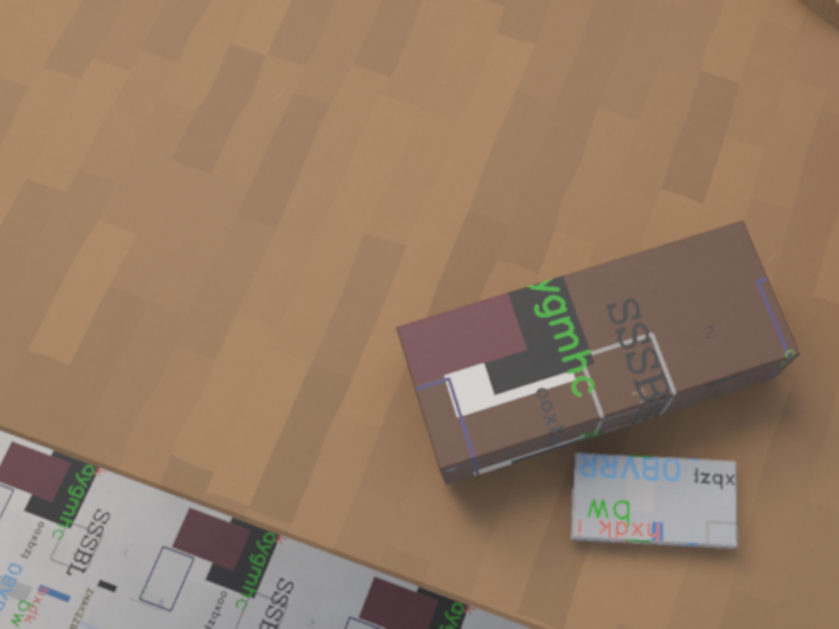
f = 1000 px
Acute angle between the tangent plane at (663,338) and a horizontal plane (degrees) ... 0
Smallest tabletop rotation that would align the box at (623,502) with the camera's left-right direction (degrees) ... 5
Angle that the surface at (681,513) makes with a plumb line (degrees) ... 90
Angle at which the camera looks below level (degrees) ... 72
